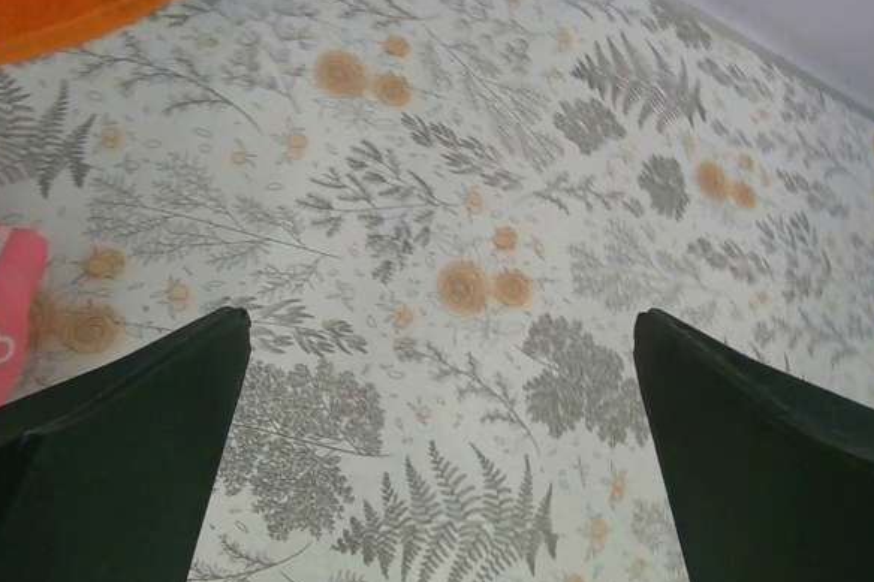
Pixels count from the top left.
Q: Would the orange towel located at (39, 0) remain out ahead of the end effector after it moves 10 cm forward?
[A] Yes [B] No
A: A
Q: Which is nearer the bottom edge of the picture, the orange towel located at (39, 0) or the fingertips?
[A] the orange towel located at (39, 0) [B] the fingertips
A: B
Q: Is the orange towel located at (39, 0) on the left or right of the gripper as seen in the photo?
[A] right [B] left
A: B
